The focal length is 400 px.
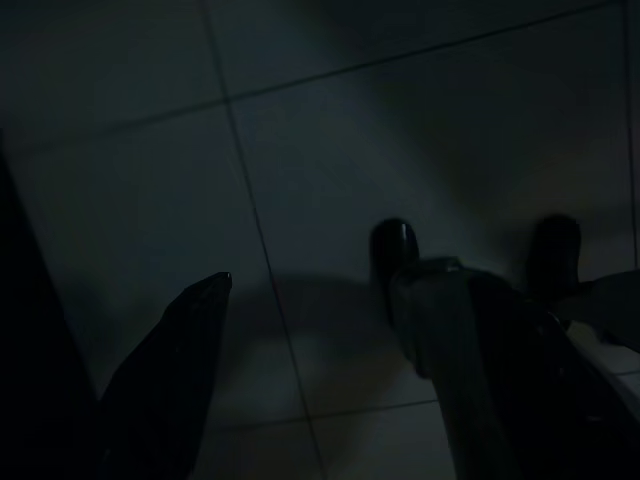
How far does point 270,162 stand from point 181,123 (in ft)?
0.44

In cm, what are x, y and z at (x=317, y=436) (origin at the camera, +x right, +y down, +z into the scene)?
(-0.4, 31.2, 62.6)

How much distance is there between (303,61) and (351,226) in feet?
0.73

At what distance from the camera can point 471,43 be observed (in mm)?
498

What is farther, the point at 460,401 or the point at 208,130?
the point at 208,130

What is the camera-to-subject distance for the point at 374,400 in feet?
1.97

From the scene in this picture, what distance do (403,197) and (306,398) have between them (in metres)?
0.34

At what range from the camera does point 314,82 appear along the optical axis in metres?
0.52

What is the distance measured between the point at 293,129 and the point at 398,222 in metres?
0.19

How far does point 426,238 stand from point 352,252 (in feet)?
0.34

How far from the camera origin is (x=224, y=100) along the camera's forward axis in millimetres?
530

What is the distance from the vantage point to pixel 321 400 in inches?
23.94

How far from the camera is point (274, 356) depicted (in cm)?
59.9

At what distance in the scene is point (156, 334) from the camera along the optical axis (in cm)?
7.9

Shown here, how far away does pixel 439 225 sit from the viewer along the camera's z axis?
539 mm

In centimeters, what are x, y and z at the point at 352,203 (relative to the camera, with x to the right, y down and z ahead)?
(4.4, -4.7, 54.1)

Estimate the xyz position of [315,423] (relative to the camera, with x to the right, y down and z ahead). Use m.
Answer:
(-0.007, 0.288, 0.620)

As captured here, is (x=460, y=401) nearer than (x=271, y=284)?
Yes

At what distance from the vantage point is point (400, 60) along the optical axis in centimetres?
50.4

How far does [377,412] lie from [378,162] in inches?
14.68
